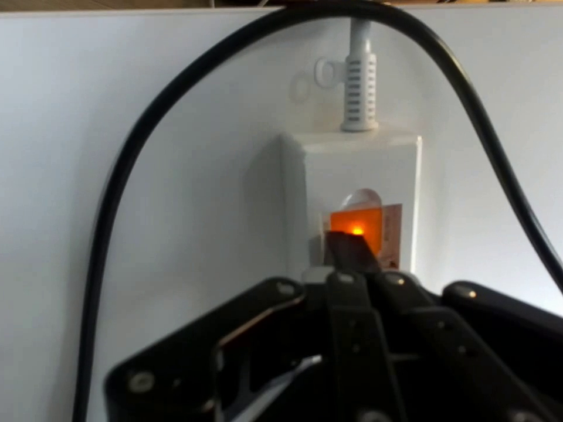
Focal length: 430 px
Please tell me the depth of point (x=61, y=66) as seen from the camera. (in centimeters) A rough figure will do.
17 centimeters

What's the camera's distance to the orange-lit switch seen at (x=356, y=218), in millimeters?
171 millimeters

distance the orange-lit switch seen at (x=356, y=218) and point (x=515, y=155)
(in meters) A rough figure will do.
0.10 meters

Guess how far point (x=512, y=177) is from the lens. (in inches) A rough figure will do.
7 inches

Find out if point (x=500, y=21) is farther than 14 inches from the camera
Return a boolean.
false

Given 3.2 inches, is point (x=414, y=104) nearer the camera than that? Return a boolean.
false

